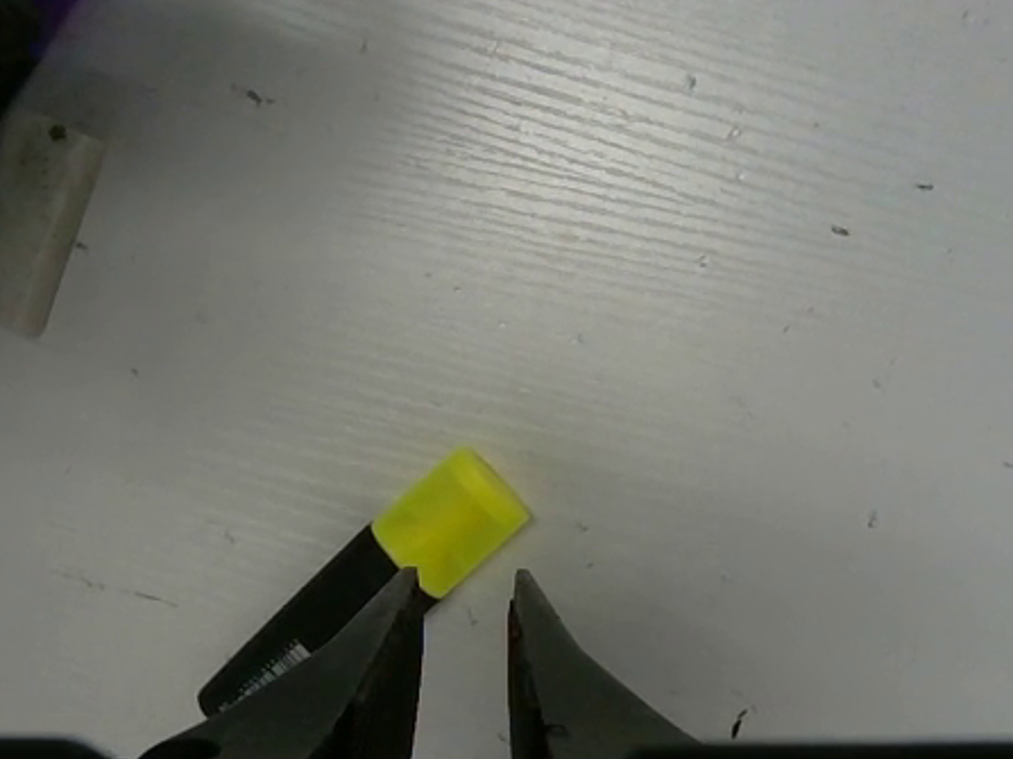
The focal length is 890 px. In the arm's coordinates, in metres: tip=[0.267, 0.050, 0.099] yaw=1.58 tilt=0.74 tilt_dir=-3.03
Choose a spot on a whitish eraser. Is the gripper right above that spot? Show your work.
Whitish eraser: pixel (28, 252)
Where the gripper would land: (504, 511)
Offset right in the image ~ -0.122 m
Offset up in the image ~ 0.065 m
Image right, in the arm's axes = (cos(yaw), sin(yaw)) = (cos(1.58), sin(1.58)) = (-0.009, 1.000)
Image up, in the arm's axes = (-sin(yaw), cos(yaw)) = (-1.000, -0.009)
Move = offset right * image right + offset up * image up = -0.122 * (-0.009, 1.000) + 0.065 * (-1.000, -0.009) = (-0.064, -0.123) m
Target = tip + move = (0.267, 0.050) + (-0.064, -0.123) = (0.203, -0.073) m
Distance to move = sqrt((-0.064)**2 + (-0.123)**2) = 0.139 m
Lined up (within 0.02 m)? 0.139 >= 0.02, so no
